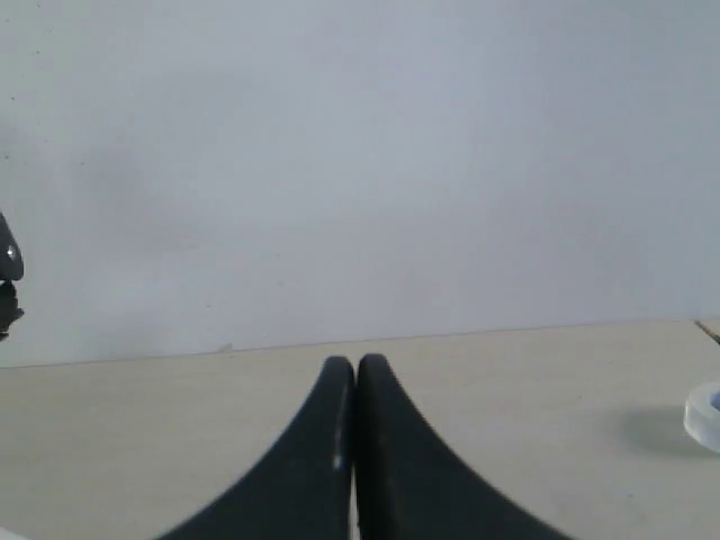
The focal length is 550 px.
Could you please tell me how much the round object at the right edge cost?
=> Sorry, the photo can't show its price.
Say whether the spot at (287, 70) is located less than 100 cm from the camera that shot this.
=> yes
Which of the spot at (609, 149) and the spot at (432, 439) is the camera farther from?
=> The spot at (609, 149) is deeper.
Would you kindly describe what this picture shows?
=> Dark gripper fingers point over a light wooden-looking surface in front of a pale wall, with a white round object partly visible at the right edge and a black object at the left edge.
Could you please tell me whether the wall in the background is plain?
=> Yes, it is plain.
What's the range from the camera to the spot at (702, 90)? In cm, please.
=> Roughly 59.8 cm.
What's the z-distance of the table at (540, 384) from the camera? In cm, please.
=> The table at (540, 384) sits about 60.8 cm away.
